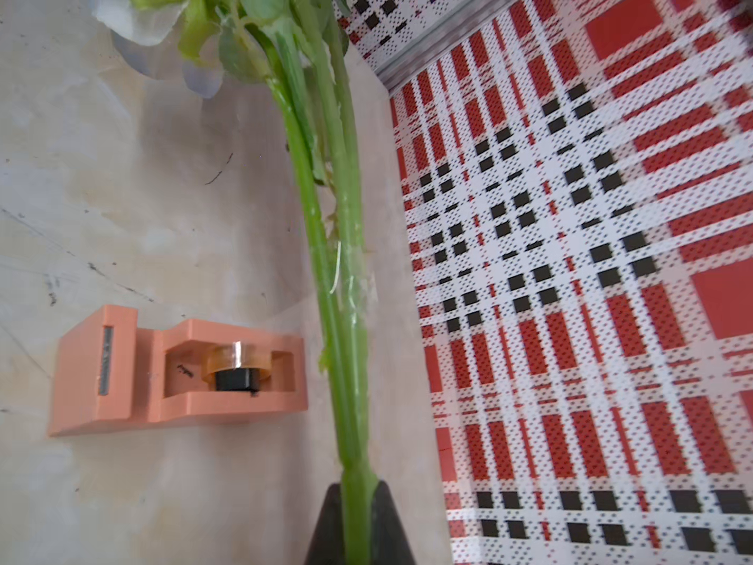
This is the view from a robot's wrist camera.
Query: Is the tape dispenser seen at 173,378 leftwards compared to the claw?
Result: yep
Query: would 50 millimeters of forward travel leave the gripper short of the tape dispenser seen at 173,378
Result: yep
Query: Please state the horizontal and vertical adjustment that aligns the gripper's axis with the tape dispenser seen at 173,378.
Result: 98 millimeters left, 26 millimeters down
